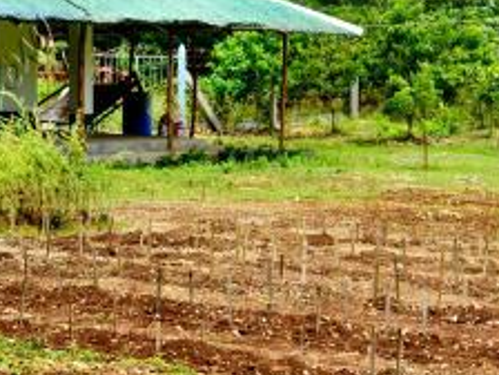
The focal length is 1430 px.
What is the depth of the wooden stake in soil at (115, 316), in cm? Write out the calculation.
Opposite edges: (116, 294), (115, 338)
Real size ≈ 28.3 cm
Size in the image = √((116 - 115)² + (338 - 294)²) = 44 px
Depth = focal length · real size / size in the image = 1430 · 28.3 / 44 = 919.8 cm
